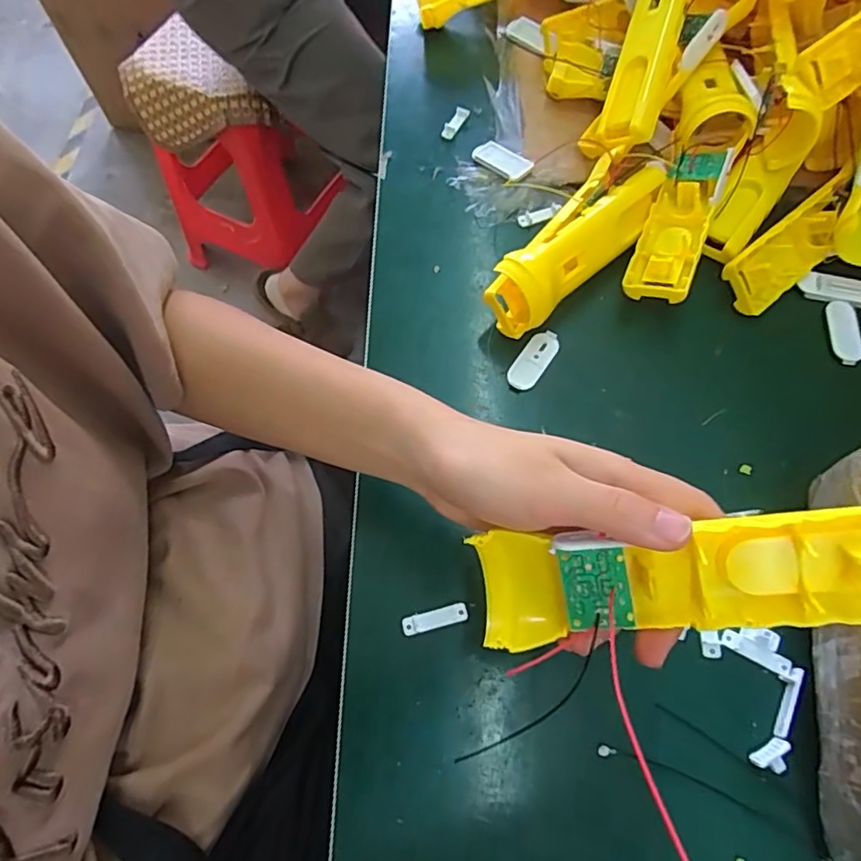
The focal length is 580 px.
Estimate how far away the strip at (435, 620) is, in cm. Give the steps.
Endpoints: (401, 628), (467, 610)
Physical size: about 3.9 cm
Size in the image = sqrt((467 - 401)^2 + (628 - 610)^2) = 68 px
Depth = focal length * physical size / size in the image = 580 * 3.9 / 68 = 33.3 cm
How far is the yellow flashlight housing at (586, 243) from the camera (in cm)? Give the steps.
Endpoints: (661, 162), (498, 329)
Physical size: about 16.5 cm
Size in the image = sqrt((661 - 498)^2 + (329 - 162)^2) = 233 px
Depth = focal length * physical size / size in the image = 580 * 16.5 / 233 = 41.1 cm
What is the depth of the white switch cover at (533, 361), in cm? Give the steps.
Endpoints: (554, 332), (513, 388)
Physical size: about 4.8 cm
Size in the image = sqrt((554 - 513)^2 + (388 - 332)^2) = 69 px
Depth = focal length * physical size / size in the image = 580 * 4.8 / 69 = 40.3 cm
